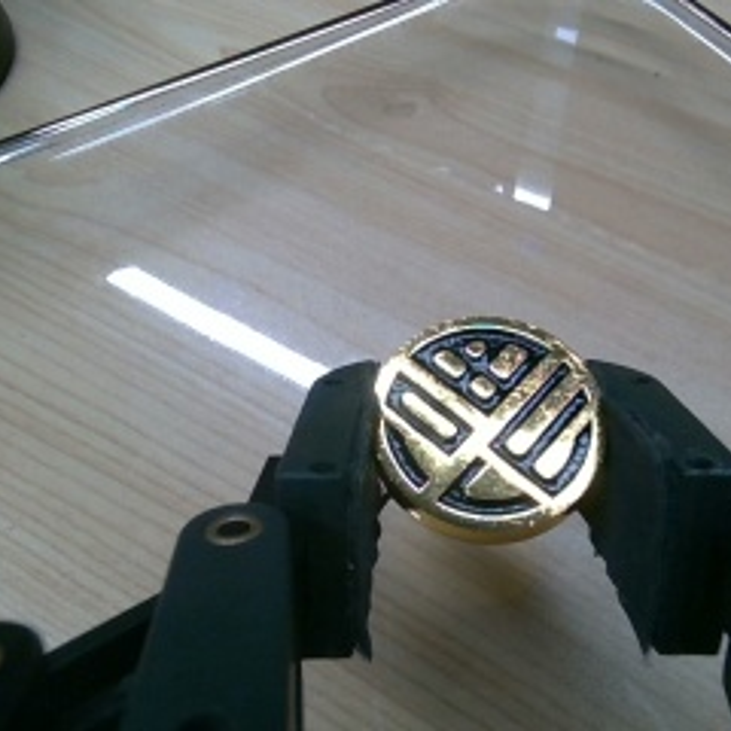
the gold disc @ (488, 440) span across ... 28 millimetres.
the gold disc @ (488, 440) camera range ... 84 millimetres.
